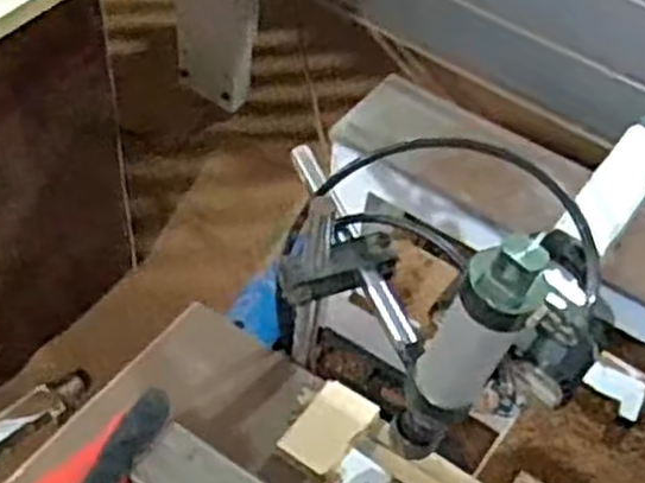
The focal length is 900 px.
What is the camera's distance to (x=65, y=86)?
4.533 feet

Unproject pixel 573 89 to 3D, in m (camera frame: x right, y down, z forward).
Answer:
(0.420, -0.254, 1.524)

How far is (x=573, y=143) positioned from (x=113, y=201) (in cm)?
82.2

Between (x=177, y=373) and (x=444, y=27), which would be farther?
(x=444, y=27)

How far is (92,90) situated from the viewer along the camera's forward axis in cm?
142.1

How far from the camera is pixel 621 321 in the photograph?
948 millimetres

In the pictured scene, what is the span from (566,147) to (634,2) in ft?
0.993

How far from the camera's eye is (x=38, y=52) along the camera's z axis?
1.317m

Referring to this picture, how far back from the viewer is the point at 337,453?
71.1cm

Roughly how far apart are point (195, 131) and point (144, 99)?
145 mm

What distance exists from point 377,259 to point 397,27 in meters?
1.016

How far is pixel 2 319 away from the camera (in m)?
1.507

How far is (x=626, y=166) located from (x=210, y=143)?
4.279 feet

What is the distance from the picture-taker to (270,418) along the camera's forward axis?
2.422 ft

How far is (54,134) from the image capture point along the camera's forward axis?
141.8 cm

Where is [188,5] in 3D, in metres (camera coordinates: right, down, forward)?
(-0.295, -0.517, 1.990)

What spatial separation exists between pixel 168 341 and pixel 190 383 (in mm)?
47

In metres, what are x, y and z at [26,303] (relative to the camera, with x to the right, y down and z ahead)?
(-0.512, 0.107, 1.544)

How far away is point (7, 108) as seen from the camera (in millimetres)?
1321
